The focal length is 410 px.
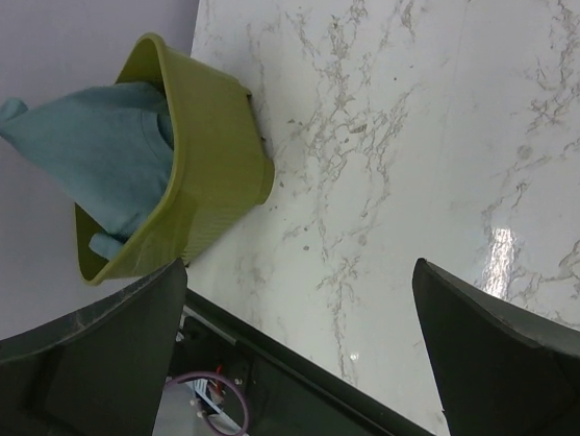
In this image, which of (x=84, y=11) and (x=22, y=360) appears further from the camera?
(x=84, y=11)

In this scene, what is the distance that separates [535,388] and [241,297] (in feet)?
1.936

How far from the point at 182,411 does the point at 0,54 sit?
679 millimetres

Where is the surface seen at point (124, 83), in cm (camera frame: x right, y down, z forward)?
(-24.6, -19.9, 60.8)

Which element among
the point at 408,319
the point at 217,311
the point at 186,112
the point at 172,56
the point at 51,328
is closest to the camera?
the point at 51,328

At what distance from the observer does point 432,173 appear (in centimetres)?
41.6

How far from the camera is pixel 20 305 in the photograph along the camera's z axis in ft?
2.462

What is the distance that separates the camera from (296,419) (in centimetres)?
52.8

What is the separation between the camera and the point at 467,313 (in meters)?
0.101

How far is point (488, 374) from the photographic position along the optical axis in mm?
90

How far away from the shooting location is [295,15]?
59.7 cm

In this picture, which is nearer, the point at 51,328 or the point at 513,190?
the point at 51,328

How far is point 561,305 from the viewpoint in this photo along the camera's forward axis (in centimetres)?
32.3

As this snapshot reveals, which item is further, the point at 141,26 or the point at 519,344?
the point at 141,26

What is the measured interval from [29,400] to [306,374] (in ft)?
1.633

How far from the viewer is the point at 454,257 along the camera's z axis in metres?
0.393

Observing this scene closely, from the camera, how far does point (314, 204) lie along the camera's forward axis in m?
0.538

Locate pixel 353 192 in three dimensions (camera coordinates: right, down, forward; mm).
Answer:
(77, -31, 492)

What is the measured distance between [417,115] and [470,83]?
0.062m

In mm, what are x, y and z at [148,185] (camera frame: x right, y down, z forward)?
(-208, -48, 604)

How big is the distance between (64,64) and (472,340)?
83.2 cm

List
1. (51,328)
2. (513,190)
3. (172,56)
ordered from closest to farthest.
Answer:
(51,328), (513,190), (172,56)

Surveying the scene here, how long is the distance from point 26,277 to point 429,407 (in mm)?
713
